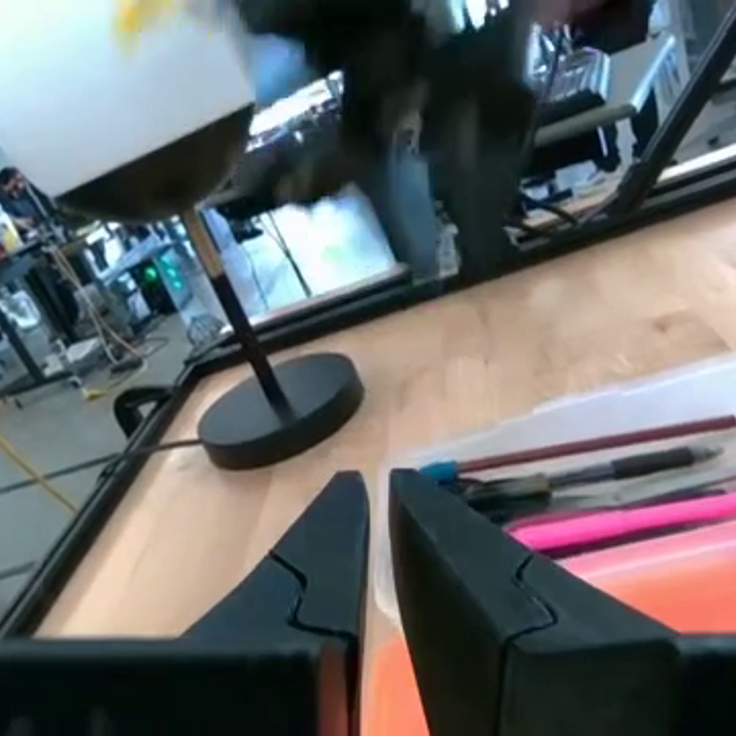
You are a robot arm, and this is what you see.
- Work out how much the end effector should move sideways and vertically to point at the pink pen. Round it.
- 13 centimeters right / 12 centimeters down
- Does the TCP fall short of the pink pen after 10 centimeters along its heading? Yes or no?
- Yes
